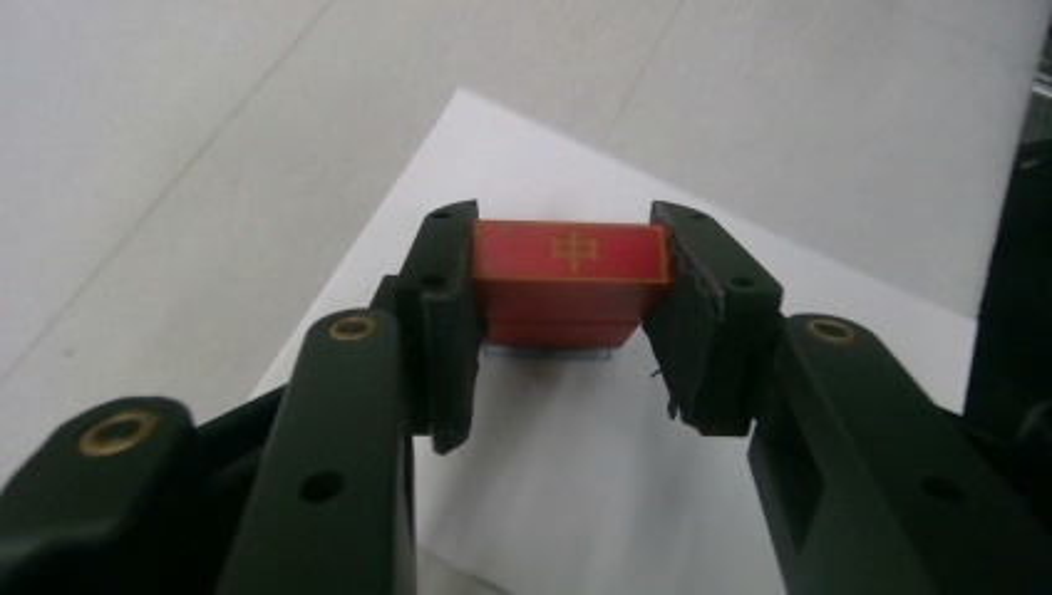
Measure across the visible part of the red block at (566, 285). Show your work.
True size ≈ 3.0 cm
Opposite edges: (477, 285), (668, 285)
Size in pixels = 668 - 477 = 191 px
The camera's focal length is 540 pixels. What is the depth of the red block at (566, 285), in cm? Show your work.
Distance from the camera = focal length × true size / size in pixels = 540 × 3.0 / 191 = 8.5 cm
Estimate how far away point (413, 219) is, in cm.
13.8
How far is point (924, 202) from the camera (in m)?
0.15
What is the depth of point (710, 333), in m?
0.08
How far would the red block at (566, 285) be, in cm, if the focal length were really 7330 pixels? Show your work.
Distance from the camera = focal length × true size / size in pixels = 7330 × 3.0 / 191 = 115.1 cm
